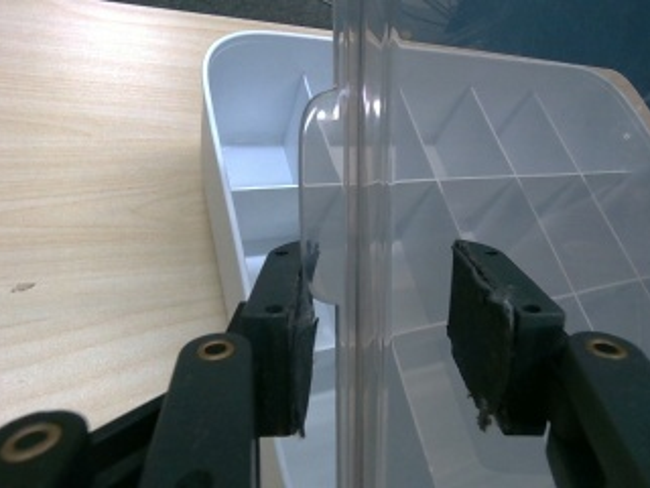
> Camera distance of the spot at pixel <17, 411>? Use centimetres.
That's 18.9 cm.
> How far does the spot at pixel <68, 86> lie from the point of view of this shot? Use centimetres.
Estimated at 26.4 cm.
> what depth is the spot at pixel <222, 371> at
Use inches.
2.6 in or so.
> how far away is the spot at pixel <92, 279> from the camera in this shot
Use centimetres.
22.1 cm or so.
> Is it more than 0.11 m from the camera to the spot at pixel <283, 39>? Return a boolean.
true
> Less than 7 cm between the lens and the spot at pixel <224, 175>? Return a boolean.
false
